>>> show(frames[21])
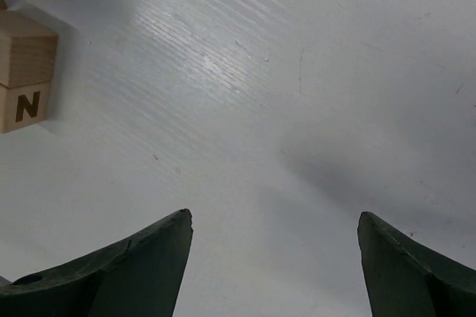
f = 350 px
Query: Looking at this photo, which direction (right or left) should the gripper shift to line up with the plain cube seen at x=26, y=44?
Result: Left
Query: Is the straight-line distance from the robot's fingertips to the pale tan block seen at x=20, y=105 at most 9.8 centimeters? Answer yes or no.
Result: No
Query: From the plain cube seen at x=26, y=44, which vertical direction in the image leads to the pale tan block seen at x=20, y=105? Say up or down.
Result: Down
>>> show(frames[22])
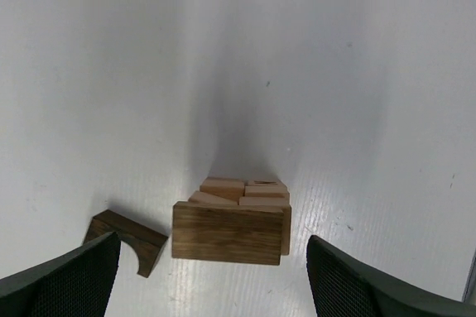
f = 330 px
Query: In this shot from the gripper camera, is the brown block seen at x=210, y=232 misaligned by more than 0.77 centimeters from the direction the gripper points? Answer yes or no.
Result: Yes
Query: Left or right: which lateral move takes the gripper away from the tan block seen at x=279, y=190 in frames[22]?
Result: Left
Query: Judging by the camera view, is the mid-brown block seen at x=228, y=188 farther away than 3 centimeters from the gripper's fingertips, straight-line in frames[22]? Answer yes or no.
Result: Yes
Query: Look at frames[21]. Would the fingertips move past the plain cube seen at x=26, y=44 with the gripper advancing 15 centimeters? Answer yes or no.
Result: Yes
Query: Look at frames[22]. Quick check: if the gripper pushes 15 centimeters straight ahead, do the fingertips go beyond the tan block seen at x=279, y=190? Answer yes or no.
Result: Yes
